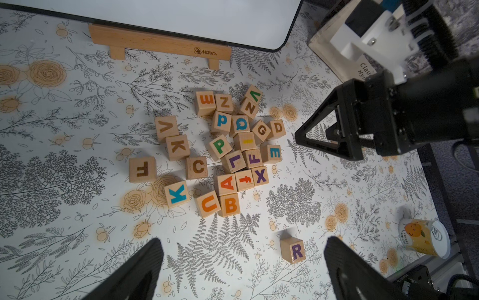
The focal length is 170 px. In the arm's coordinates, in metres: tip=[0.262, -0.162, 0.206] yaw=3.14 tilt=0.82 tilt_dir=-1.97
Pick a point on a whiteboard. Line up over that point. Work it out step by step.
Whiteboard: at (247, 23)
Going straight down, the gripper lands at: (195, 215)
Gap right in the image ≈ 0.053 m
Gap up in the image ≈ 0.289 m
Image right, in the arm's axes = (cos(yaw), sin(yaw)) = (cos(3.14), sin(3.14)) = (-1.000, 0.002)
Image up, in the arm's axes = (-sin(yaw), cos(yaw)) = (-0.002, -1.000)
Move = gap right × image right + gap up × image up = 0.053 × (-1.000, 0.002) + 0.289 × (-0.002, -1.000) = (-0.054, -0.289) m
Goal = tip + move = (0.262, -0.162) + (-0.054, -0.289) = (0.208, -0.451) m
Distance to move = √((-0.054)² + (-0.289)²) = 0.294 m
Lined up to begin with (within 0.02 m)? 0.294 ≥ 0.02, so no
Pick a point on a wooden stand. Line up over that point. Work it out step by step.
Wooden stand: at (120, 39)
Going straight down, the gripper lands at: (195, 215)
Gap right in the image ≈ -0.122 m
Gap up in the image ≈ 0.222 m
Image right, in the arm's axes = (cos(yaw), sin(yaw)) = (cos(3.14), sin(3.14)) = (-1.000, 0.002)
Image up, in the arm's axes = (-sin(yaw), cos(yaw)) = (-0.002, -1.000)
Move = gap right × image right + gap up × image up = -0.122 × (-1.000, 0.002) + 0.222 × (-0.002, -1.000) = (0.122, -0.222) m
Goal = tip + move = (0.262, -0.162) + (0.122, -0.222) = (0.384, -0.384) m
Distance to move = √(0.122² + (-0.222)²) = 0.253 m
Lined up to begin with (within 0.02 m)? 0.253 ≥ 0.02, so no
